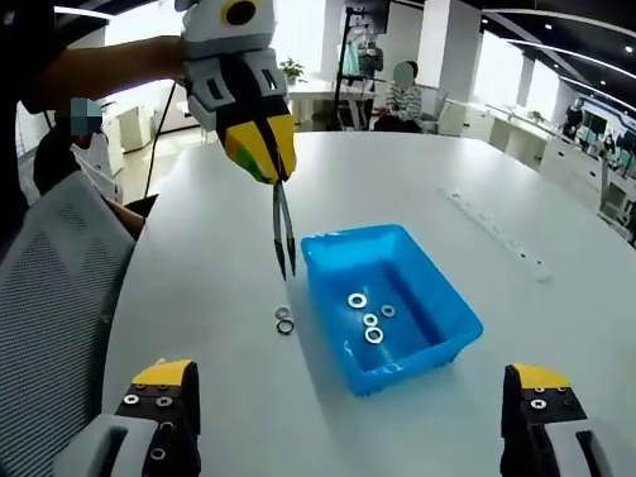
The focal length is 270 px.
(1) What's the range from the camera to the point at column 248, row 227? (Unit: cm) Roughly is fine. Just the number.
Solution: 39
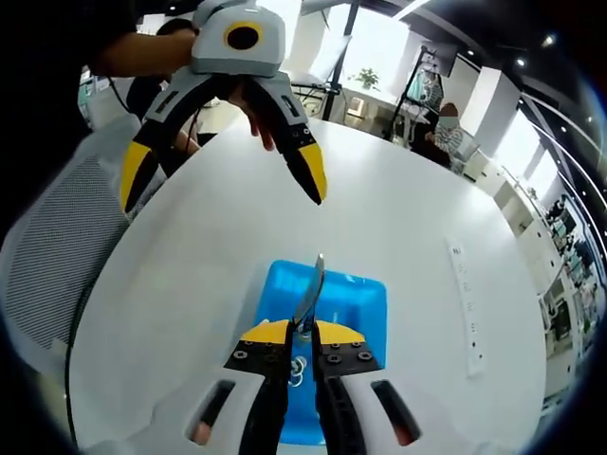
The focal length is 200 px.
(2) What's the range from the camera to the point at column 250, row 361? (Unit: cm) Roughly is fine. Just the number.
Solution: 6
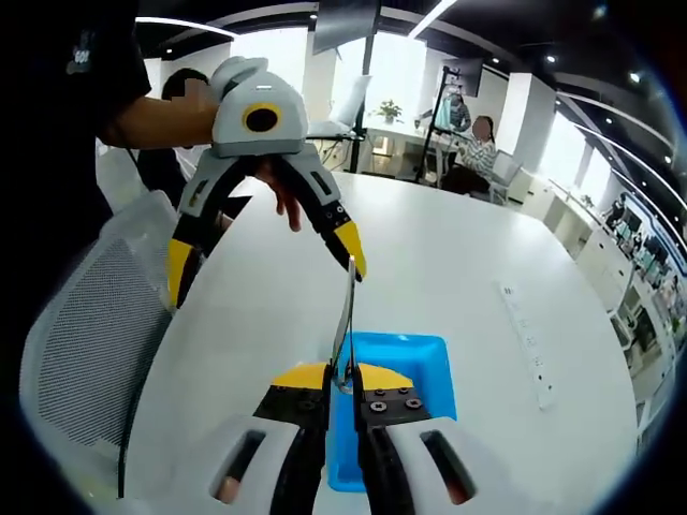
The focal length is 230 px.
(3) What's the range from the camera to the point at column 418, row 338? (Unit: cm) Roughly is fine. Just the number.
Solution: 24
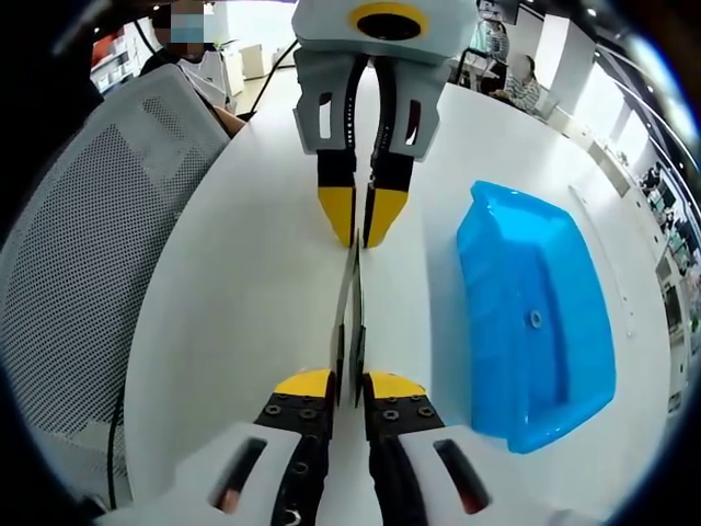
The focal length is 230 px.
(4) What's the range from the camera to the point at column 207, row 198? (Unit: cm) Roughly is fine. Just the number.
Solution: 19
